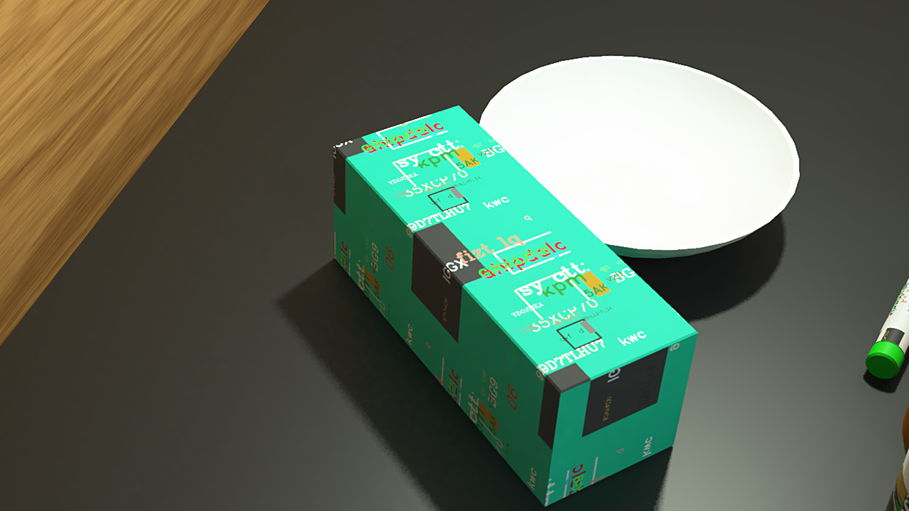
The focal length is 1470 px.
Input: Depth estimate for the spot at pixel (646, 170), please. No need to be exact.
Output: 0.81m.
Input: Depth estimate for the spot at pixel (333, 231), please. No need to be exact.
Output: 0.77m.
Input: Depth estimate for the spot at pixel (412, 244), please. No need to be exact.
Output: 0.66m.
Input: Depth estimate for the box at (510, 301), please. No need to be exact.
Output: 0.63m.
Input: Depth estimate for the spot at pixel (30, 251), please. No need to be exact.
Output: 1.01m.
